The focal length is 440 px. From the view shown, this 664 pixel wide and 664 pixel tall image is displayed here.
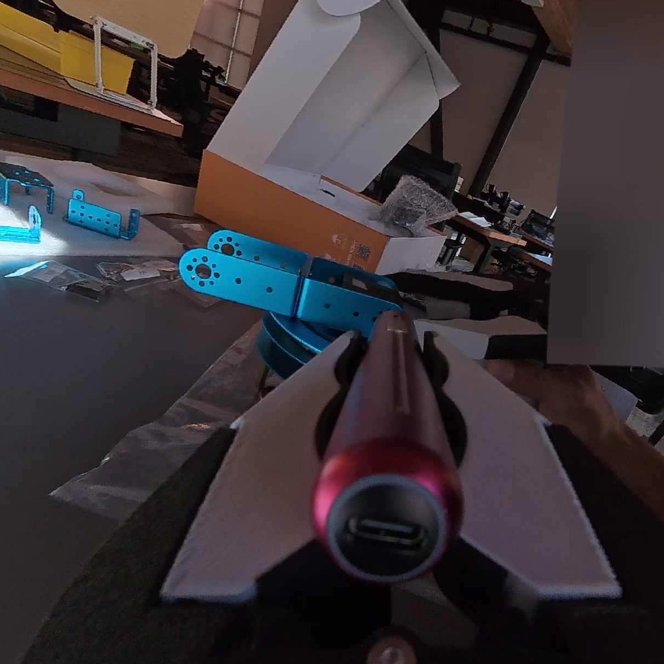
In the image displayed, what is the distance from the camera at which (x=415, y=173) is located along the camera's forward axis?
2.462 m

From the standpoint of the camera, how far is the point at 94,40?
1.371 m

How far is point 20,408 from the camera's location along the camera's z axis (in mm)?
247

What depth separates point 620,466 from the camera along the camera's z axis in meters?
0.261

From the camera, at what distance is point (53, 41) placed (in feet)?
4.487

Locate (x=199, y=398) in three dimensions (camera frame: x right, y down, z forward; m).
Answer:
(-0.080, 0.045, 0.295)

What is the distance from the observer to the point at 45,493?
0.206m

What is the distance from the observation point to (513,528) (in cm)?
6.5

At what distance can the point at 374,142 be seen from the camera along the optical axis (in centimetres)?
86.8

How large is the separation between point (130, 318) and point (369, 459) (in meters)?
0.342

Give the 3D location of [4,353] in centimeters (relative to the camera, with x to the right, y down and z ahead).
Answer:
(-18.0, 1.6, 28.3)

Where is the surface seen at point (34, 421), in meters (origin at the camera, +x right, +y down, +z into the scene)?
(-0.143, 0.047, 0.242)

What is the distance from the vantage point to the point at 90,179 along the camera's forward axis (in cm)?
61.8

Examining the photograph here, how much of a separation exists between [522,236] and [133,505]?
4.183 m
